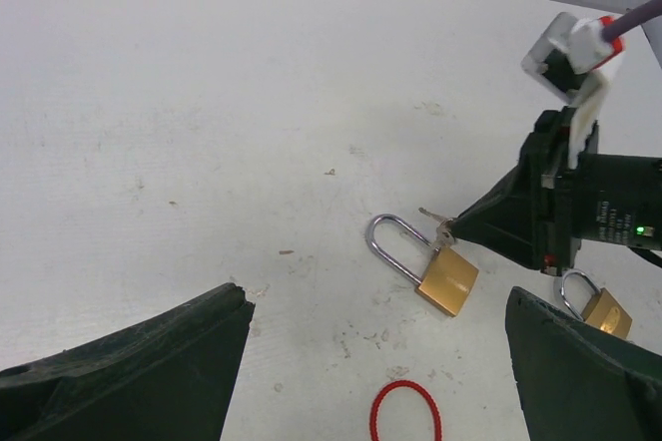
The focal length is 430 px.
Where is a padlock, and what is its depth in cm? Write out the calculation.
Location: (444, 284)
Opposite edges: (370, 224), (467, 295)
Size in pixels = sqrt((467 - 370)^2 + (295 - 224)^2) = 120 px
Physical size ≈ 11.5 cm
Distance from the camera = focal length * physical size / size in pixels = 430 * 11.5 / 120 = 41.2 cm
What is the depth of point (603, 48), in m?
0.209
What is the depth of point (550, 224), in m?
0.278
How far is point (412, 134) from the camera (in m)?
0.470
